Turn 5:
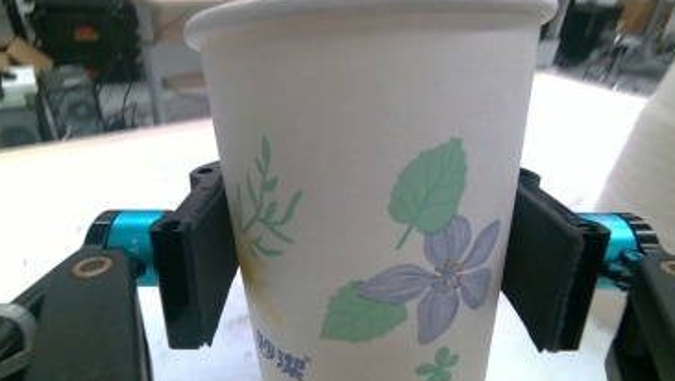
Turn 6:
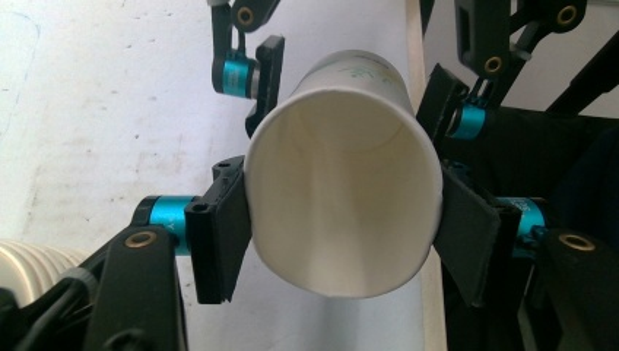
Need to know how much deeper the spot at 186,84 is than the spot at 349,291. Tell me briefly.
It's 146 mm deeper.

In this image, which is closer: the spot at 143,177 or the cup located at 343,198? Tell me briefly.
Pretty sure it's the cup located at 343,198.

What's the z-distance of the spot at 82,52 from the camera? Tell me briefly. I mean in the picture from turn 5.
Approximately 2181 mm.

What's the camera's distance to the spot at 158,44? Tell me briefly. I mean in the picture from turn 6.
255 mm from the camera.

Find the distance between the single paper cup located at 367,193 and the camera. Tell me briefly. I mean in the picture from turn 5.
About 68 mm.

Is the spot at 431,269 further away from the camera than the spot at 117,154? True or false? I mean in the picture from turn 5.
False.

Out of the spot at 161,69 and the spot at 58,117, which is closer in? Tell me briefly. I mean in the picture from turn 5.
The spot at 58,117.

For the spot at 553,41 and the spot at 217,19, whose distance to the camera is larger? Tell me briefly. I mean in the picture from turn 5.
The spot at 553,41, I'd say.

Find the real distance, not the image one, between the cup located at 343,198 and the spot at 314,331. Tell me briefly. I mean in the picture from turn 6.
Around 105 mm, point to point.

